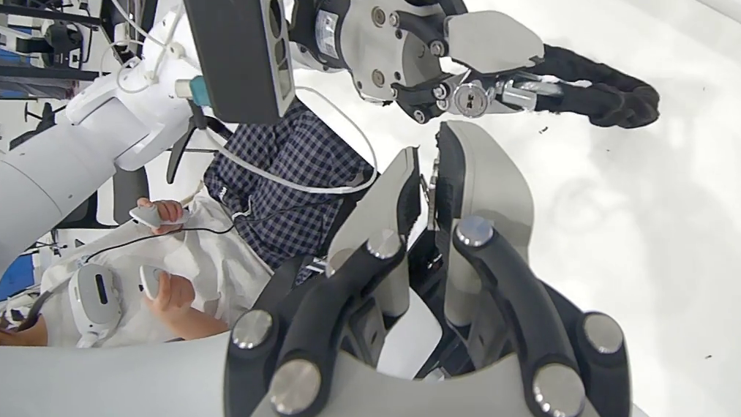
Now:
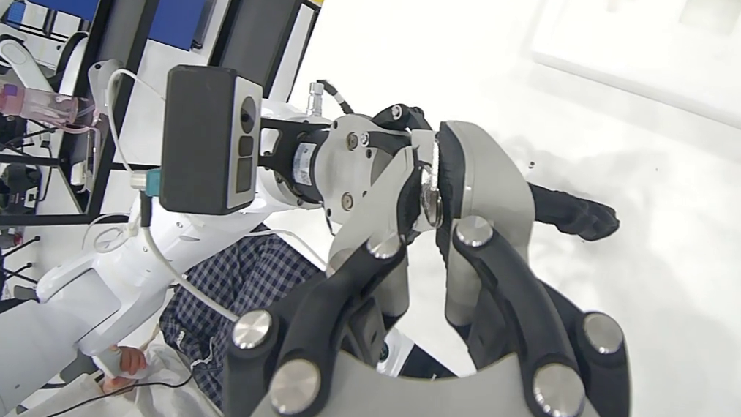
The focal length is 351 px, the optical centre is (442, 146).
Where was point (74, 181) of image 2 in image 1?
[117, 41]
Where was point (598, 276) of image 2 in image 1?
[617, 184]
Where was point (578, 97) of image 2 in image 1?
[640, 0]
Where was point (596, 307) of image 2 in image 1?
[608, 211]
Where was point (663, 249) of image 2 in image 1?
[688, 168]
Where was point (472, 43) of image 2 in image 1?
out of view
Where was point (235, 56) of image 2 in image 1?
out of view
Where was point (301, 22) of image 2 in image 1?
out of view
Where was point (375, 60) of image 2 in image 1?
out of view
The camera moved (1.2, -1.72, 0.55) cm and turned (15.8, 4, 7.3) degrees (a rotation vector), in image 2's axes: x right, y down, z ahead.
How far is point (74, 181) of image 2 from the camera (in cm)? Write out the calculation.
Same point in image 1: (117, 41)
Lens distortion: too large to triangulate
Depth ≈ 85.6 cm
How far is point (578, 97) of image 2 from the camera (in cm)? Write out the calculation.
Same point in image 1: (640, 0)
Lens distortion: too large to triangulate
Depth ≈ 41.6 cm
